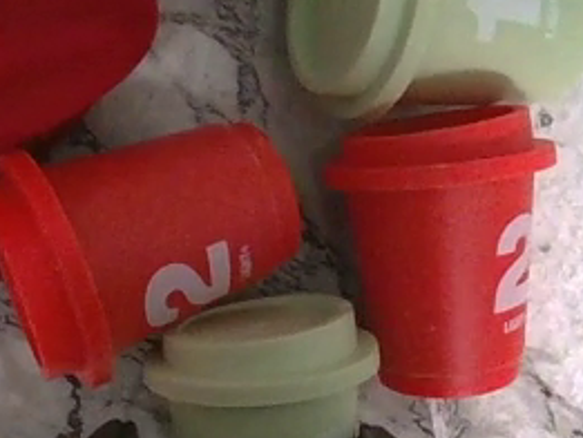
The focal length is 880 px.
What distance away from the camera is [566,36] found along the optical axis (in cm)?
14.4

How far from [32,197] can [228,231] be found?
0.03 m

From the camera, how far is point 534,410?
0.17 m

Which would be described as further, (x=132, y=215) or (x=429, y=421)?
(x=429, y=421)

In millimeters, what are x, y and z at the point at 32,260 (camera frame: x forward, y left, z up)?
(116, 35, -6)

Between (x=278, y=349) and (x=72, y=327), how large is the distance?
29 mm

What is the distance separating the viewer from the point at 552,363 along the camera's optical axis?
0.17m

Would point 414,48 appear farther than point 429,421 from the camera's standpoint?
No

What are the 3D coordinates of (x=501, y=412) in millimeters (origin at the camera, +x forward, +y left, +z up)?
(165, -40, -37)

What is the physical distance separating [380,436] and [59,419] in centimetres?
5.6

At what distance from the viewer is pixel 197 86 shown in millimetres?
155

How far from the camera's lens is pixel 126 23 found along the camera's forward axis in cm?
12.7

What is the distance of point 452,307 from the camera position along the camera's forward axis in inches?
5.41

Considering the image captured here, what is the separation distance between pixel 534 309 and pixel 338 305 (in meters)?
0.05

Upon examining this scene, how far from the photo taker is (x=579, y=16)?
0.14m

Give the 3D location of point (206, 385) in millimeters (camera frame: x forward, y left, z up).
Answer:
(123, 12, -24)

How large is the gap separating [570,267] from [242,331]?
0.07 metres

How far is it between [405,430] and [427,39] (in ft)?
0.23

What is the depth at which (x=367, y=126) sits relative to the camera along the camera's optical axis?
0.15 m

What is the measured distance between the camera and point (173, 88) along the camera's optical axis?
6.07 inches
